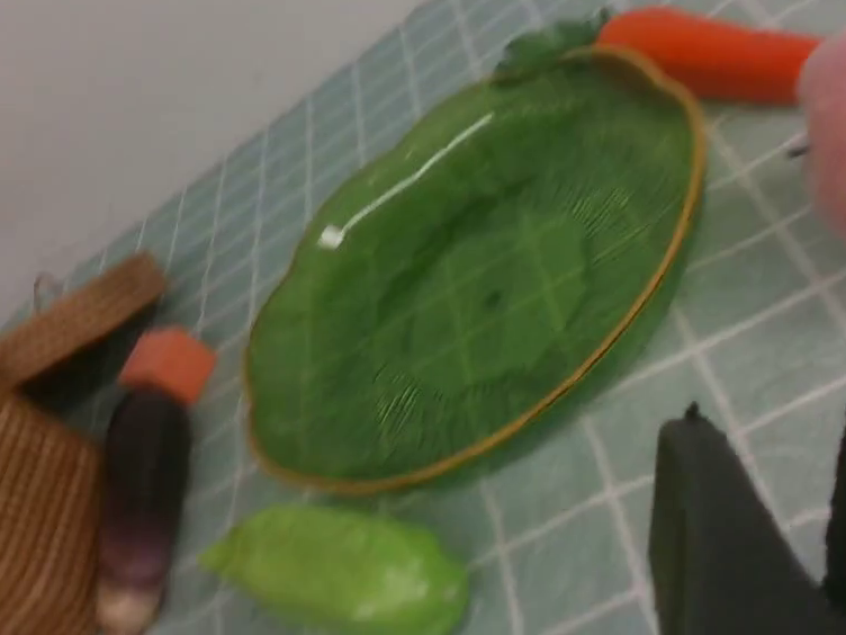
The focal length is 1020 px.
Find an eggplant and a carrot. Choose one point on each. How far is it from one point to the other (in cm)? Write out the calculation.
Eggplant: at (150, 428), depth ~ 54.5 cm
Carrot: at (735, 62), depth ~ 43.0 cm
Offset in the image plane ~ 32.3 cm
Depth offset = 54.5 - 43.0 = 11.5 cm
Total distance = sqrt(offset in the image plane**2 + depth offset**2) = sqrt(32.3**2 + 11.5**2) = 34.3 cm
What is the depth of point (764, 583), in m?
0.08
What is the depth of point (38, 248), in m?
0.90
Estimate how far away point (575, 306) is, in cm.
42.9
